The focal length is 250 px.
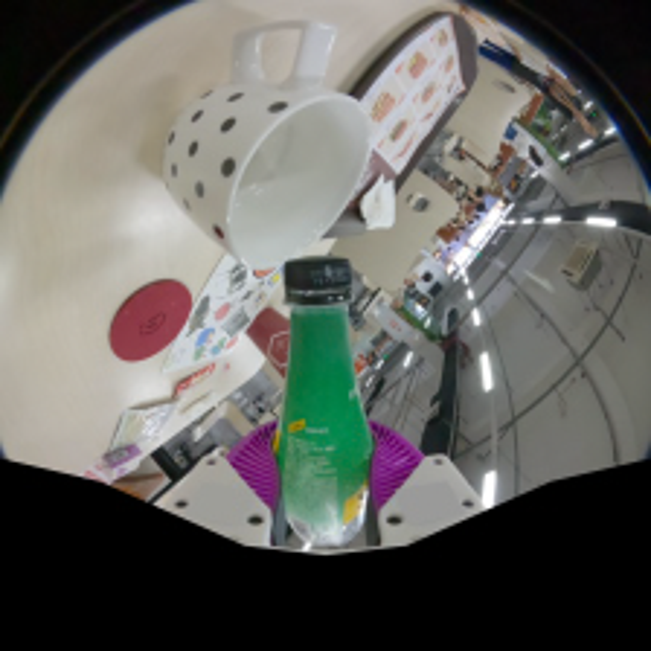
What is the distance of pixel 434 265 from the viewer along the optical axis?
6665mm

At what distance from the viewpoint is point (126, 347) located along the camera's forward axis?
16.3cm

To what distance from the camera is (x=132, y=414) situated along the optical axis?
8.78 inches

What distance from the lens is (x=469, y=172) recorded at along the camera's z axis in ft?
6.61

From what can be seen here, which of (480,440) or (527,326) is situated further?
(527,326)

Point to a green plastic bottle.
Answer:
[324, 408]

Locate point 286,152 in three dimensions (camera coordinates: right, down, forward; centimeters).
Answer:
(-2.3, -9.8, 11.9)

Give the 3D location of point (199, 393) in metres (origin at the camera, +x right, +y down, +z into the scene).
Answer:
(-0.217, 0.118, 0.381)

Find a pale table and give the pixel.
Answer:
(88, 248)

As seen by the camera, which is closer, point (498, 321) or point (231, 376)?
point (231, 376)

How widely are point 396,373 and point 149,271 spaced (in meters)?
8.25

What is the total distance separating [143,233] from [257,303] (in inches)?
8.96

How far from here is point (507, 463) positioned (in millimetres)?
2406

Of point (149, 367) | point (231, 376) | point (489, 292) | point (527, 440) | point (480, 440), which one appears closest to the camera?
point (149, 367)

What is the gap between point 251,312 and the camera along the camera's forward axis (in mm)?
346

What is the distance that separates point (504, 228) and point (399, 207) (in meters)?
7.69

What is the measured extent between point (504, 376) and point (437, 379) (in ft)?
7.76

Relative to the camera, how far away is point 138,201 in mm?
98

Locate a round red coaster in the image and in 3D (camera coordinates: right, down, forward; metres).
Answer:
[140,321], at (-0.149, -0.002, 0.163)

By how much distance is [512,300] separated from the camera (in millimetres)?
4734
